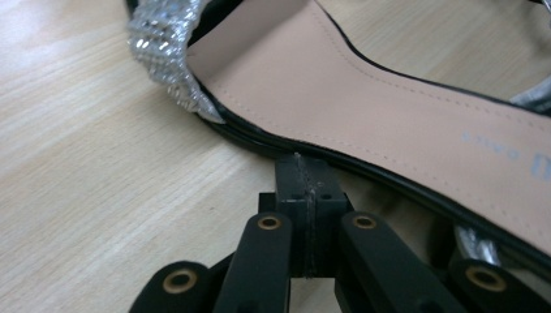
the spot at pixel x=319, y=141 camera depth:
91 mm
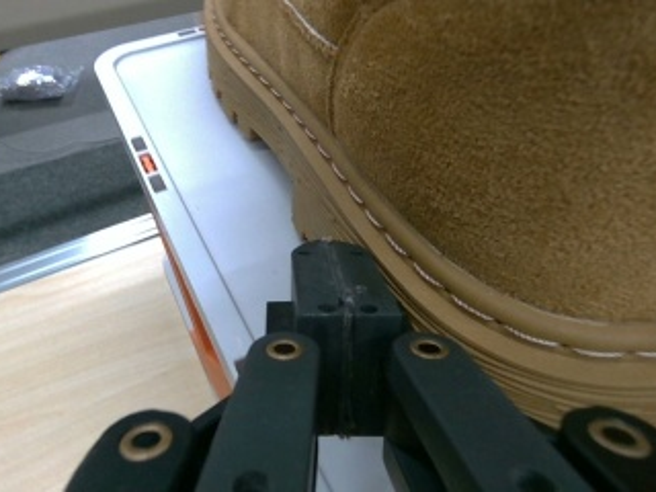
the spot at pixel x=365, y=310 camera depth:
83 mm
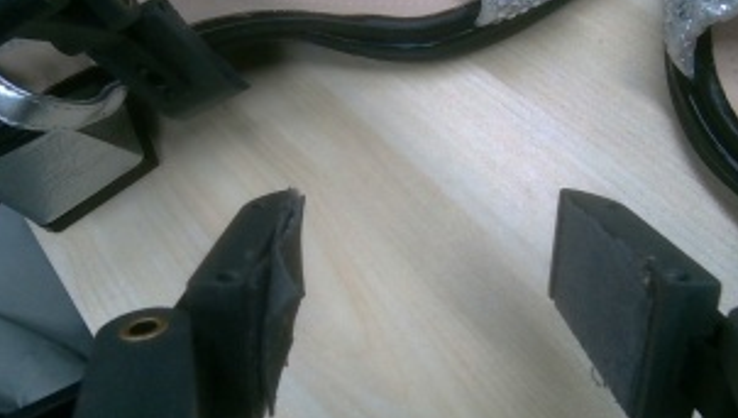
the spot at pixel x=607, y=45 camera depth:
154 mm
